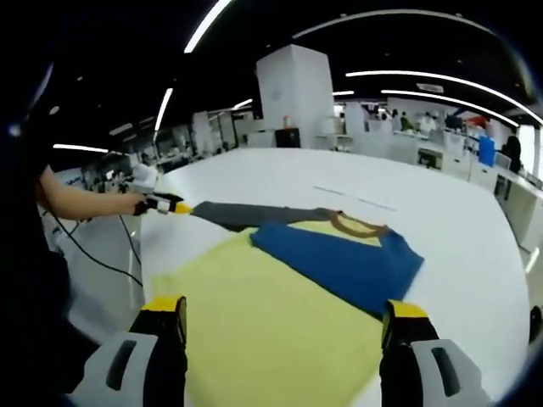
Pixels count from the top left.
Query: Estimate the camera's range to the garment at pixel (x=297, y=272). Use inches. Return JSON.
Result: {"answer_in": 11.2}
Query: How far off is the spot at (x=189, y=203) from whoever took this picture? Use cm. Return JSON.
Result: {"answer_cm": 64.3}
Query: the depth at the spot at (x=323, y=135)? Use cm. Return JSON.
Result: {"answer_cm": 271.2}
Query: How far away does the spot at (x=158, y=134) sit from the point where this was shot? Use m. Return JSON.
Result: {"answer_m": 3.926}
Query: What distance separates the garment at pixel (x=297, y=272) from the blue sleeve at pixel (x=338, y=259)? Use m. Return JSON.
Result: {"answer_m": 0.074}
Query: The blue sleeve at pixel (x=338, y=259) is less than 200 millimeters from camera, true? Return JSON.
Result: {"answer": false}
